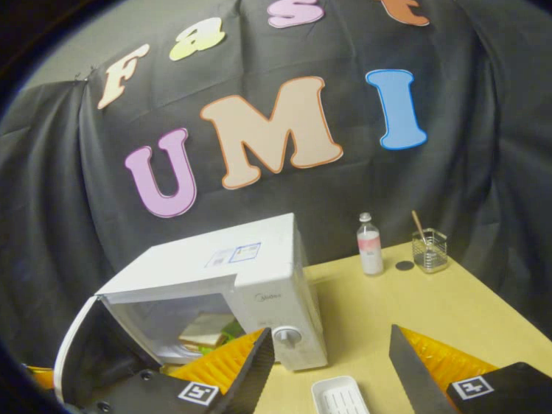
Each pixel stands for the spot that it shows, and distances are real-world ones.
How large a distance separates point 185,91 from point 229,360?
838 mm

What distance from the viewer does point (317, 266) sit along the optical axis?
2.355ft

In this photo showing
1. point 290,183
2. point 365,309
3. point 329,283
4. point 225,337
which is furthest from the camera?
point 290,183

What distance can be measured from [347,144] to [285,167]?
19.6 cm

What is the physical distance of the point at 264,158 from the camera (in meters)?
0.681

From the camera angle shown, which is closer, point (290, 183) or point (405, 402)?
point (405, 402)

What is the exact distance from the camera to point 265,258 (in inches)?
13.13

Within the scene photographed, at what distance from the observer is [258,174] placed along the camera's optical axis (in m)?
0.697

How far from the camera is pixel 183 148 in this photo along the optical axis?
0.715 m

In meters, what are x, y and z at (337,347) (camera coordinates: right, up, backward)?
(0.103, -0.299, -0.360)

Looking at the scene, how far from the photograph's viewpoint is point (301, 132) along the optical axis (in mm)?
650

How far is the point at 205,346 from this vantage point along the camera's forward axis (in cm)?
36.6

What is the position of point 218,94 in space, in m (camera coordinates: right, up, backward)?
(-0.201, 0.403, -0.656)

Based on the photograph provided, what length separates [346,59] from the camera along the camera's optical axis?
1.886 feet

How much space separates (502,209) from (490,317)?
1.841ft

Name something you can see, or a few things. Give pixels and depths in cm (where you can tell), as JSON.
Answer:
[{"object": "small bottle", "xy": [370, 245], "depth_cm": 55.7}, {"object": "sandwich", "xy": [206, 329], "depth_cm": 41.3}, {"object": "glass jar", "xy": [430, 249]}, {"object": "microwave oven", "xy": [225, 286], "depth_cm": 31.2}, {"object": "open door", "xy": [85, 345]}, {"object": "white tray", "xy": [344, 412]}]

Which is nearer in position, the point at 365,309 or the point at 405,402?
the point at 405,402

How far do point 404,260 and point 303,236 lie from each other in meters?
0.321
